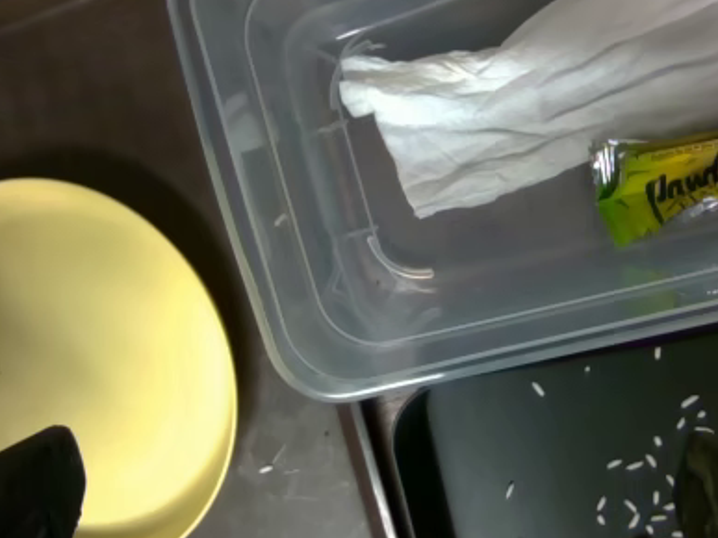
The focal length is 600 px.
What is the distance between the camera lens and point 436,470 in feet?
0.877

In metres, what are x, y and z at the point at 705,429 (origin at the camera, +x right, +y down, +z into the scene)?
(0.142, 0.066, 0.243)

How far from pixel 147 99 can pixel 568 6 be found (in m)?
0.181

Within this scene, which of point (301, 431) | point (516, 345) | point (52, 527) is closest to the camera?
point (52, 527)

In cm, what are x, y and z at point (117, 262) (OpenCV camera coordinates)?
(-11.2, -0.3, 28.1)

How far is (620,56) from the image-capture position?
0.213 metres

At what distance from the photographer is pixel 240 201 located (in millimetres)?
166

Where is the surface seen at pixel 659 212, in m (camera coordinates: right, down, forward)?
(0.108, -0.020, 0.213)

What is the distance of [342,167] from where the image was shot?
0.838 ft

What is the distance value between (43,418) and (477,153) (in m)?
0.242

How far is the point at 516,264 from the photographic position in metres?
0.245

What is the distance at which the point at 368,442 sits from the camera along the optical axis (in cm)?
26.8

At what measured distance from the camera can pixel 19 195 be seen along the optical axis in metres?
0.285

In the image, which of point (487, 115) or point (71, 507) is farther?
point (487, 115)

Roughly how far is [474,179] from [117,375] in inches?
7.42

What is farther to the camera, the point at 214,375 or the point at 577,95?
the point at 214,375

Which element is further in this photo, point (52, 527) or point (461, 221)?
point (461, 221)

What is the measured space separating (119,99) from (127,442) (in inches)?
6.35

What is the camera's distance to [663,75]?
214 mm

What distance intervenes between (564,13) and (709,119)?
67 mm

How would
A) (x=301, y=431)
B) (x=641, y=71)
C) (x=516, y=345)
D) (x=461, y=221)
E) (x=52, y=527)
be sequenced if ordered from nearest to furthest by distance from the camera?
(x=52, y=527), (x=516, y=345), (x=641, y=71), (x=461, y=221), (x=301, y=431)

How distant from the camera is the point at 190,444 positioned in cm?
28.5
